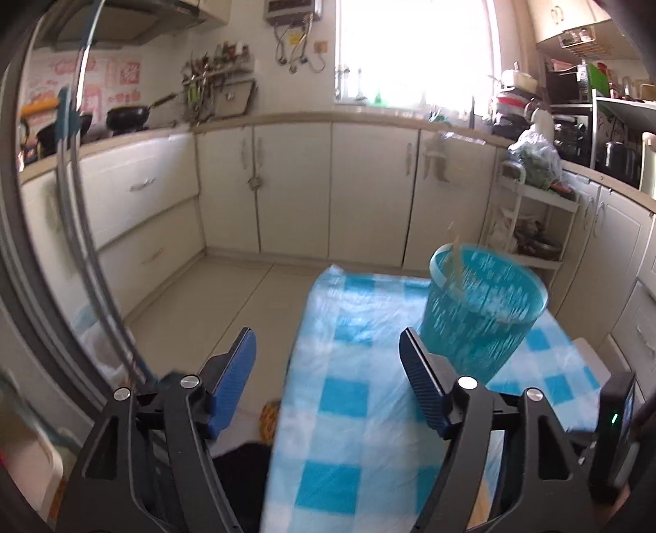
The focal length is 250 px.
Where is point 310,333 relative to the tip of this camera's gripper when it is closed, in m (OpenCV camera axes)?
(-0.023, 0.061, 0.222)

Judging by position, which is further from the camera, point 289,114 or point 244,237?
point 244,237

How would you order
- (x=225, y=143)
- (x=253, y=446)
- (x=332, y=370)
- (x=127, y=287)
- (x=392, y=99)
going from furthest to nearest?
(x=392, y=99) → (x=225, y=143) → (x=127, y=287) → (x=253, y=446) → (x=332, y=370)

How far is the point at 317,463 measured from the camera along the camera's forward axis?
0.189 metres

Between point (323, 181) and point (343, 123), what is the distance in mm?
276

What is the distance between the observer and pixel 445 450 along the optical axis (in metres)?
0.193

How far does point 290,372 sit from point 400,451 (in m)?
0.162

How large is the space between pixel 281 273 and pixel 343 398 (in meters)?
1.079

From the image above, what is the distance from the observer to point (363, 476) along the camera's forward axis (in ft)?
0.581

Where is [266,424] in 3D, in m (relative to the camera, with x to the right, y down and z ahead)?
(-0.159, 0.420, 0.562)

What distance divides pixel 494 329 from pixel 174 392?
207mm

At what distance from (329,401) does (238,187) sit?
3.735 feet

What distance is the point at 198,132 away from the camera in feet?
3.397

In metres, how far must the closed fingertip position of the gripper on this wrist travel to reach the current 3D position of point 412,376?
0.053

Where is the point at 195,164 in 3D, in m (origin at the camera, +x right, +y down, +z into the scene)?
(-0.678, -0.531, 1.111)

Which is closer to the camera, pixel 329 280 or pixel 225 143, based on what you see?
pixel 329 280

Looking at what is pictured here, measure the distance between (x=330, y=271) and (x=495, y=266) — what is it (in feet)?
1.004

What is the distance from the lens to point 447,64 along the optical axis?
108.5 centimetres

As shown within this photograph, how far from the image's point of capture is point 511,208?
77.9 cm

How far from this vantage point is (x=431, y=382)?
0.077 meters

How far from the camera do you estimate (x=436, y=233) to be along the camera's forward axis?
3.555ft

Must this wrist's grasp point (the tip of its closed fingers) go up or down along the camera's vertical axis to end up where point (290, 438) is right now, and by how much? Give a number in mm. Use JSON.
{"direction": "down", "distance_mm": 141}

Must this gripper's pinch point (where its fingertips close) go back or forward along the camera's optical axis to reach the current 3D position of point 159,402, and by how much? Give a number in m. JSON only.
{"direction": "back", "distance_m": 0.067}

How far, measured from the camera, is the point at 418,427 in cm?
22.4

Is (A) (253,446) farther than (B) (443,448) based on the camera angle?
Yes

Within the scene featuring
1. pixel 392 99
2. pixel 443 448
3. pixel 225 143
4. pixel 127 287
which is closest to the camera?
pixel 443 448

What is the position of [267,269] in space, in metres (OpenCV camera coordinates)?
(-0.315, 0.019, 1.325)
